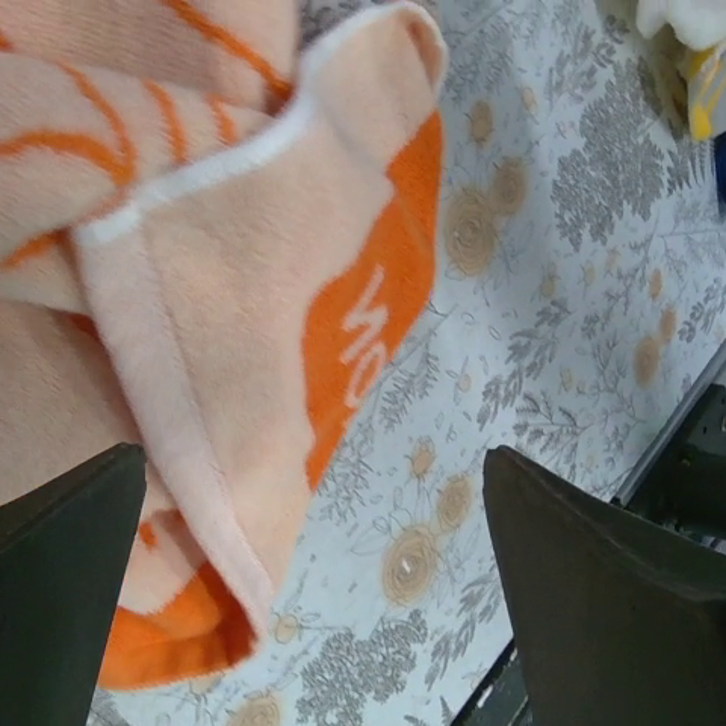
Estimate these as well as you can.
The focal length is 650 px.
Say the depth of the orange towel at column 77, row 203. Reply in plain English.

In this image, the depth of the orange towel is roughly 12.2 cm.

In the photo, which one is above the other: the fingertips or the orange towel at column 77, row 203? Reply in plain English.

The orange towel at column 77, row 203 appears above the fingertips in the photo.

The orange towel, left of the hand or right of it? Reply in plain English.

Relative to the gripper, the orange towel is on the left.

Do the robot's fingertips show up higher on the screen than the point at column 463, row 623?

Yes.

